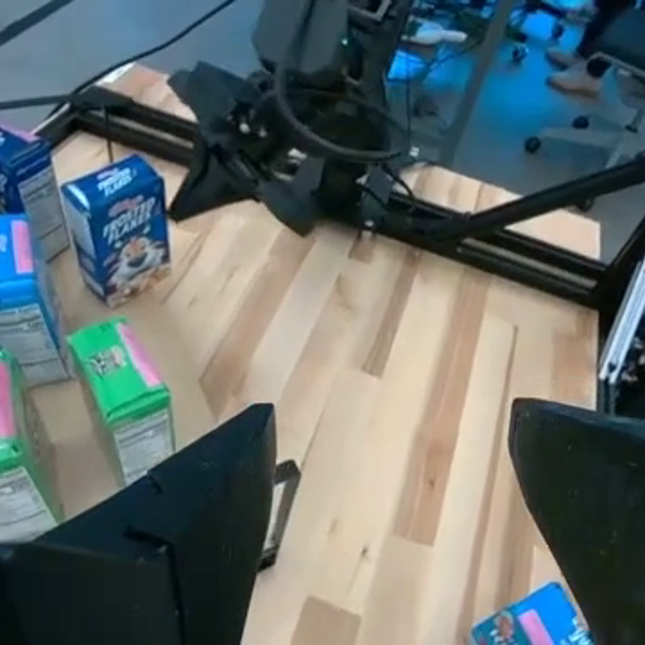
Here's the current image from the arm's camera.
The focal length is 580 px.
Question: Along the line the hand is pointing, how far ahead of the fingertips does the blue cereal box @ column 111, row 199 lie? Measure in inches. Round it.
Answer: 15in.

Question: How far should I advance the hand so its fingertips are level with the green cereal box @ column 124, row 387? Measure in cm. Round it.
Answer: 23cm.

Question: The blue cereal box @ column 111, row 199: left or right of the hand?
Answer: Left.

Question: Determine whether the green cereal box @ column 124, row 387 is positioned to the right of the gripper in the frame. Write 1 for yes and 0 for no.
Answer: 0

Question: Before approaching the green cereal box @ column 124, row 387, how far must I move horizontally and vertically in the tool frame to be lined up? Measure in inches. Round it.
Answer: Left: 6in, then down: 4in.

